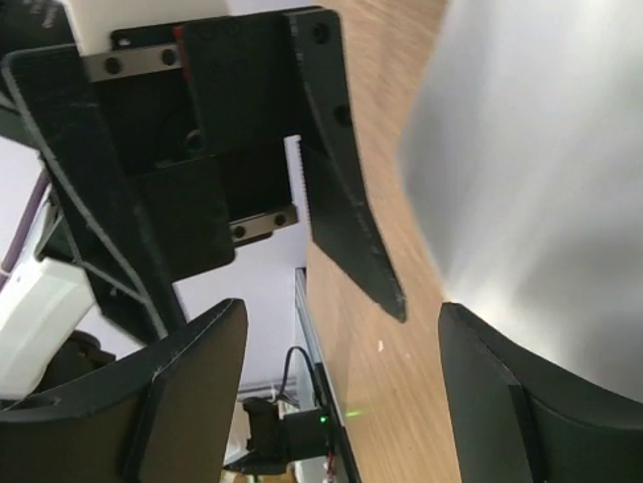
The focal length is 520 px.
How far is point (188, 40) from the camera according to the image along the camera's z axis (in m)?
0.191

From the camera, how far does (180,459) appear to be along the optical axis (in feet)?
0.303

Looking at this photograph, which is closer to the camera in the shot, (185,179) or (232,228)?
(185,179)

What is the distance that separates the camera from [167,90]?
20.4cm

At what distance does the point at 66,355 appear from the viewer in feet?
1.537

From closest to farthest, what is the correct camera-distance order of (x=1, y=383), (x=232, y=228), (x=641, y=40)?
1. (x=641, y=40)
2. (x=232, y=228)
3. (x=1, y=383)

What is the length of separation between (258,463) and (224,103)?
21.69 inches

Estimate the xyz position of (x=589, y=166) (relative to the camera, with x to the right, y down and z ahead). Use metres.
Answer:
(0.084, -0.023, 0.157)

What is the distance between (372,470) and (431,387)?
0.232 metres

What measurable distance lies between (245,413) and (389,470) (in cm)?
23.5

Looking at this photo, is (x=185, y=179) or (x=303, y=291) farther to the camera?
(x=303, y=291)

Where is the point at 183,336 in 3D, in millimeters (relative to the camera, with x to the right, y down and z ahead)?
(-28, 20, 107)

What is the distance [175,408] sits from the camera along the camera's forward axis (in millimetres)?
89

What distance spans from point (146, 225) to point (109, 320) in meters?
0.054

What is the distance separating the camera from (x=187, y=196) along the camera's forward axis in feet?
0.692

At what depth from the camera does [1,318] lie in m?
0.360

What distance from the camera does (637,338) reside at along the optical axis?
6.33 inches
